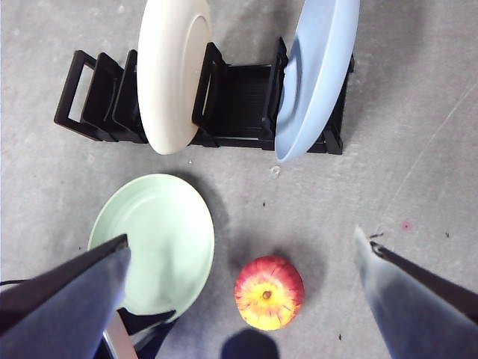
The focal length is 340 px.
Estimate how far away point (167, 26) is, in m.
0.298
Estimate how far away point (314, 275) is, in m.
0.373
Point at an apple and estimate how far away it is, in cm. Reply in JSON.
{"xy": [269, 292], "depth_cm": 32.7}
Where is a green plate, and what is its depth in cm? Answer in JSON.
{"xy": [163, 215], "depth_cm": 46.9}
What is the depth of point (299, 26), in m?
0.398
